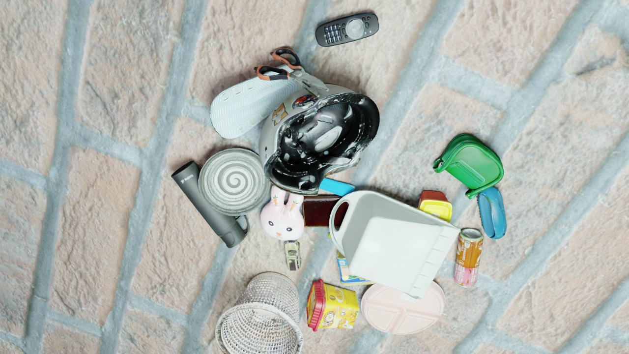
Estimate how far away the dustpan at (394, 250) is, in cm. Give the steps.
Edge pixels: (329, 216), (442, 264)
Actual span: about 29.6 cm
Span in the image = sqrt((442 - 329)^2 + (264 - 216)^2) = 123 px
Focal length: about 450 px
Depth = focal length * actual span / span in the image = 450 * 29.6 / 123 = 108.3 cm
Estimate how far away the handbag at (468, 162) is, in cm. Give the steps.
Edge pixels: (448, 144), (497, 183)
Actual span: about 14.4 cm
Span in the image = sqrt((497 - 448)^2 + (183 - 144)^2) = 63 px
Depth = focal length * actual span / span in the image = 450 * 14.4 / 63 = 102.9 cm
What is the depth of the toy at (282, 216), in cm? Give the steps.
Edge pixels: (281, 189), (281, 240)
Actual span: about 13.1 cm
Span in the image = 240 - 189 = 51 px
Depth = focal length * actual span / span in the image = 450 * 13.1 / 51 = 115.6 cm
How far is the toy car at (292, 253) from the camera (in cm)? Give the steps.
Edge pixels: (291, 240), (294, 270)
Actual span: about 8.3 cm
Span in the image = sqrt((294 - 291)^2 + (270 - 240)^2) = 30 px
Depth = focal length * actual span / span in the image = 450 * 8.3 / 30 = 124.5 cm
